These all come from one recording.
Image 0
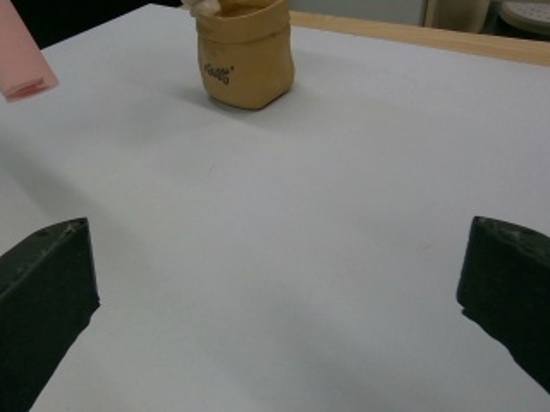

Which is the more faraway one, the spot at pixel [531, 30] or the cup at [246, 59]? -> The spot at pixel [531, 30].
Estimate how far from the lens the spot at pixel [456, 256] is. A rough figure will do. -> ~192 millimetres.
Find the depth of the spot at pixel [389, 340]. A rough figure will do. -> ~164 millimetres.
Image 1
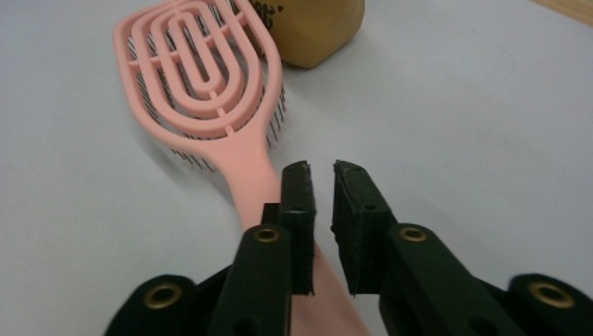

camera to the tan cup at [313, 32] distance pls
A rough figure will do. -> ~163 millimetres.
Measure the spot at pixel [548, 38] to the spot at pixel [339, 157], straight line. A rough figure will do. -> ~176 millimetres.
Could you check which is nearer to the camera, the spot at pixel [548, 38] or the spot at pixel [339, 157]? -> The spot at pixel [339, 157].
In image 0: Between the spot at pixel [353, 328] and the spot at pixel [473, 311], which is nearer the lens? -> The spot at pixel [473, 311].
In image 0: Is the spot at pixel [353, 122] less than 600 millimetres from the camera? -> Yes.
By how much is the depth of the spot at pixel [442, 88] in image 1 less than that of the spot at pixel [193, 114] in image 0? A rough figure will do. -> 145 millimetres.
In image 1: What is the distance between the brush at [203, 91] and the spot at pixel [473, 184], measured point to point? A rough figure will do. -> ~138 millimetres.
